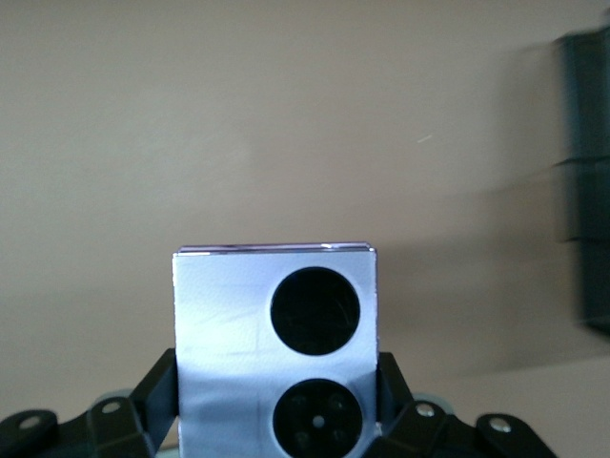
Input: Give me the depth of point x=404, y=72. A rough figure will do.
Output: 40 cm.
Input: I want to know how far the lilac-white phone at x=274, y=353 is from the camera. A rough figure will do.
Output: 13 cm.
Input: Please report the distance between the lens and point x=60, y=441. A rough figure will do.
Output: 10 cm.
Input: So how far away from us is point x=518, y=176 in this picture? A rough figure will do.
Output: 41 cm.
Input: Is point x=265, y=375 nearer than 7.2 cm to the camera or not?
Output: No.
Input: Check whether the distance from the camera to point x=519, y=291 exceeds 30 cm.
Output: Yes.
